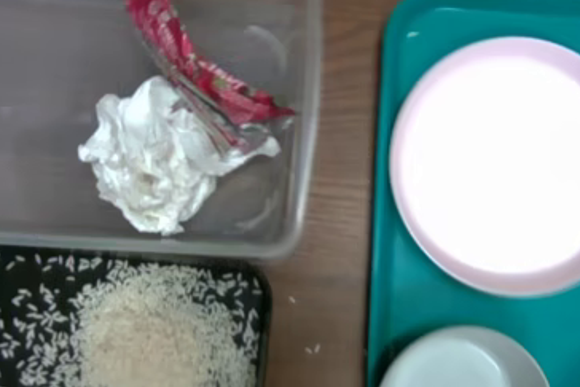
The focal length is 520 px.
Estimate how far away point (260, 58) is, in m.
0.37
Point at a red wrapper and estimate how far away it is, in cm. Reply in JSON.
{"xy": [247, 105], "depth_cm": 34.4}
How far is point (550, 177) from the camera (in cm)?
38.8
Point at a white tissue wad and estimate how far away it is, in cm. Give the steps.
Position in the image: (148, 152)
Endpoints: (131, 97), (210, 195)
Size in the image = √((210 - 131)² + (195 - 97)²) = 126 px
Real size ≈ 8.4 cm
Depth = focal length · real size / size in the image = 520 · 8.4 / 126 = 34.7 cm
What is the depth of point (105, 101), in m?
0.35
